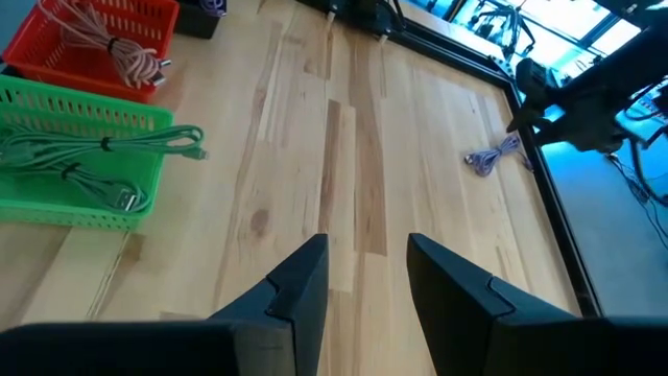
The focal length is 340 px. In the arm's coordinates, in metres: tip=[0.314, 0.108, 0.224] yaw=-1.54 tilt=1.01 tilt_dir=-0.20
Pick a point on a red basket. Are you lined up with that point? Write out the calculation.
Red basket: at (73, 61)
Spot straight below the gripper: (258, 358)
Offset right in the picture ~ -0.242 m
Offset up in the picture ~ 0.271 m
Picture right, in the arm's axes = (cos(yaw), sin(yaw)) = (cos(-1.54), sin(-1.54)) = (0.031, -1.000)
Picture up, in the arm's axes = (-sin(yaw), cos(yaw)) = (1.000, 0.031)
Move = offset right * picture right + offset up * picture up = -0.242 * (0.031, -1.000) + 0.271 * (1.000, 0.031) = (0.263, 0.250) m
Target = tip + move = (0.314, 0.108) + (0.263, 0.250) = (0.577, 0.358) m
Distance to move = sqrt(0.263**2 + 0.250**2) = 0.363 m
Lined up (within 0.02 m)? 0.363 >= 0.02, so no
